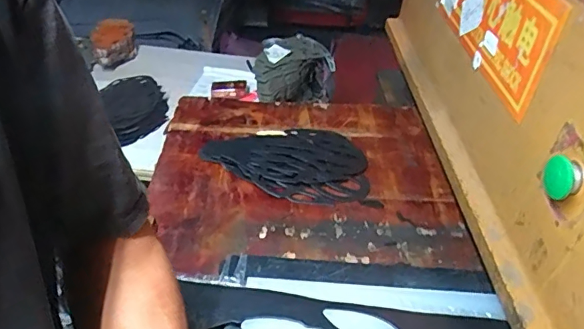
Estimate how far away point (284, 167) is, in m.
0.779
